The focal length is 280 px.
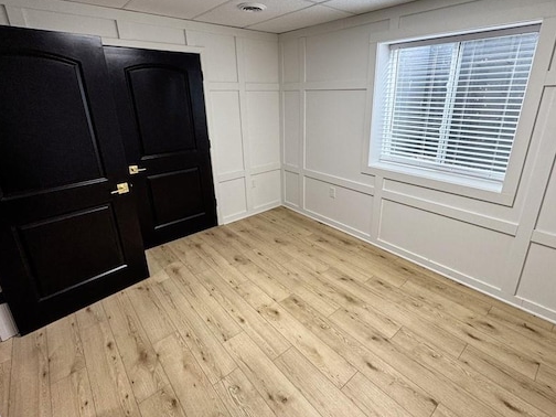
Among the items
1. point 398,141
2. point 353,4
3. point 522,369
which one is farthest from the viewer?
point 398,141

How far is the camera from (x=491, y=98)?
1.96 meters

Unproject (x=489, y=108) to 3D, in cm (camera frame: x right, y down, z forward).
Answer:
(163, -77, 198)

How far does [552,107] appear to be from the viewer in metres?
1.62

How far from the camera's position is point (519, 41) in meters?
1.74

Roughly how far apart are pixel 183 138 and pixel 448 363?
3027 millimetres

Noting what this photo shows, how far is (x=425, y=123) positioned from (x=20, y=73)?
3.03 meters

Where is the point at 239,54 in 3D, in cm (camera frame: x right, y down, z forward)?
(-44, -183, 316)

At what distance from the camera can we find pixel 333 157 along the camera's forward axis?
320cm

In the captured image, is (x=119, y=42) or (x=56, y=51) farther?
(x=119, y=42)

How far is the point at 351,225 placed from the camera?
3.27 metres

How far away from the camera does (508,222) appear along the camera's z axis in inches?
78.5

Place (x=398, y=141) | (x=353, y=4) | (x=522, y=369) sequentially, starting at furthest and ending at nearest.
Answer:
1. (x=398, y=141)
2. (x=353, y=4)
3. (x=522, y=369)

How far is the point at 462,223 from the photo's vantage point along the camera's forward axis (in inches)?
88.9

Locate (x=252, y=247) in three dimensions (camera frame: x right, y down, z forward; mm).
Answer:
(-276, 417, 3140)

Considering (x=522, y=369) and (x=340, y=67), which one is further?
(x=340, y=67)

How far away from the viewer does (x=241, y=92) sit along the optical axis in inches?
130

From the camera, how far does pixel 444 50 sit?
2.14 m

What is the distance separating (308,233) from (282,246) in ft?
1.41

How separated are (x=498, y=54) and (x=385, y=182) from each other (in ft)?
4.40

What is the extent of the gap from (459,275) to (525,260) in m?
0.52

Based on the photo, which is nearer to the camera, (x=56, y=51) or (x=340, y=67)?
(x=56, y=51)

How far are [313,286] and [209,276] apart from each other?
3.22 feet
